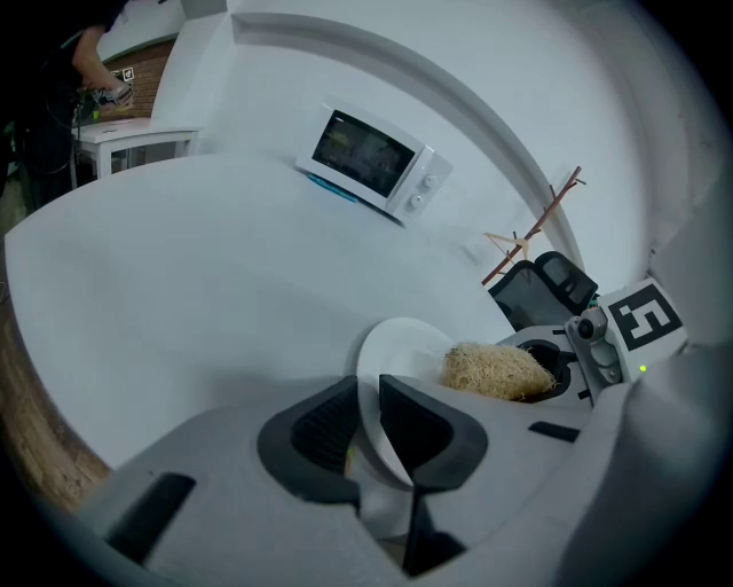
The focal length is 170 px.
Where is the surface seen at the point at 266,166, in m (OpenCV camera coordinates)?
(-0.261, -0.328, 0.352)

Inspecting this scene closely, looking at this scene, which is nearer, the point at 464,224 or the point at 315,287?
the point at 315,287

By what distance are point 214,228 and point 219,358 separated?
0.13m

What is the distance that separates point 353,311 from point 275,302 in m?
0.07

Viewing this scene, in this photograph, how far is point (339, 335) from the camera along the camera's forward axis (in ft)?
0.42

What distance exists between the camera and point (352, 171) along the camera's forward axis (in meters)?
0.45

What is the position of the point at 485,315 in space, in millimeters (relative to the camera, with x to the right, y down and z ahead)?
(281, 55, 364)

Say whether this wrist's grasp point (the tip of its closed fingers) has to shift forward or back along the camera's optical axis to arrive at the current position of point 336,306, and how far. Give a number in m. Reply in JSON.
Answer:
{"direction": "forward", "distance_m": 0.039}

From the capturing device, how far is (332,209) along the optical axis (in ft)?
1.10

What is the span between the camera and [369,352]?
0.415ft

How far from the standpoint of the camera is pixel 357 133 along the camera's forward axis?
1.255ft

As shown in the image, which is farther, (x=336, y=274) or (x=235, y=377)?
(x=336, y=274)

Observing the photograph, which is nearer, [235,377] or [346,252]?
[235,377]

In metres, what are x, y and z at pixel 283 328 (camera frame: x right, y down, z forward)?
(-0.056, 0.024, 0.108)

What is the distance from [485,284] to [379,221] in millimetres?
927

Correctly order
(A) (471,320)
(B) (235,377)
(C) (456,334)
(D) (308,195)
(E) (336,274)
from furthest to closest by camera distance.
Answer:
(D) (308,195)
(A) (471,320)
(C) (456,334)
(E) (336,274)
(B) (235,377)

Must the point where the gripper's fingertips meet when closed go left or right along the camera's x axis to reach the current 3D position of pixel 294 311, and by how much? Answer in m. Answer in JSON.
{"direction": "left", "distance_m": 0.062}

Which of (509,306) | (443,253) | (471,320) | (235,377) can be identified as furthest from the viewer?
(509,306)

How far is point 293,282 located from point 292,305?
2.6 centimetres

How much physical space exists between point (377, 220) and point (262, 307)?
1.353 feet

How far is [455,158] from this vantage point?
0.74 m

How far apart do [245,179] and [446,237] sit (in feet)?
3.56

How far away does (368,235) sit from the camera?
322 millimetres

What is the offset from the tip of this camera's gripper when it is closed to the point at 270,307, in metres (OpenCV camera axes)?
(-0.076, -0.043, 0.003)

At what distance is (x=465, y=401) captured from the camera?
0.06m

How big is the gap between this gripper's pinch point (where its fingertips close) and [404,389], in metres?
0.03

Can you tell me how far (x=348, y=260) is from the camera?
216 millimetres
